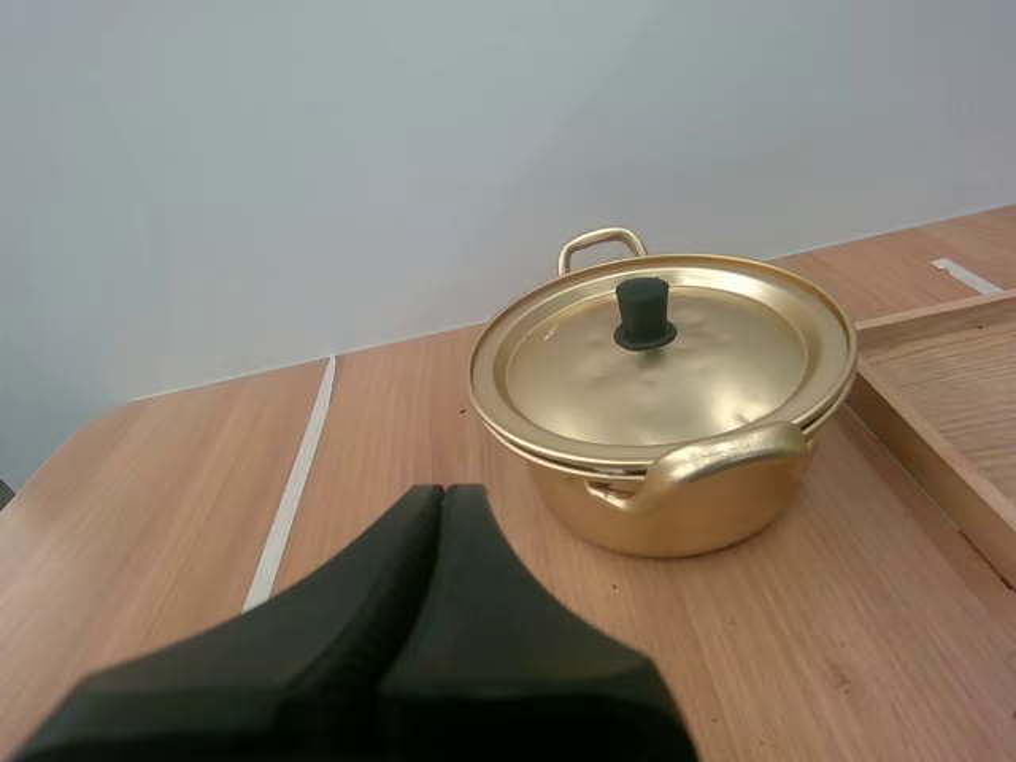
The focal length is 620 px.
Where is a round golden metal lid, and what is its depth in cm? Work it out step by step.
Location: (764, 348)
Opposite edges: (474, 401), (842, 311)
Span in the image = √((842 - 474)² + (401 - 311)²) = 379 px
Real span ≈ 16.6 cm
Distance = focal length × real span / span in the image = 620 × 16.6 / 379 = 27.2 cm
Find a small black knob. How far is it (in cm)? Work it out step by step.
Location: (643, 329)
Opposite edges: (645, 278), (645, 348)
Span in the image = 348 - 278 = 70 px
Real span ≈ 3.1 cm
Distance = focal length × real span / span in the image = 620 × 3.1 / 70 = 27.5 cm
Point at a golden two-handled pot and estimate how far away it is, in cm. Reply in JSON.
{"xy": [664, 388], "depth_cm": 24.9}
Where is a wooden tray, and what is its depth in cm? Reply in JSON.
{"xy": [937, 369], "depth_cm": 32.4}
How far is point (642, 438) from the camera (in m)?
0.234
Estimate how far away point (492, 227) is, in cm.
46.1
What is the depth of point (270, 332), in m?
0.494
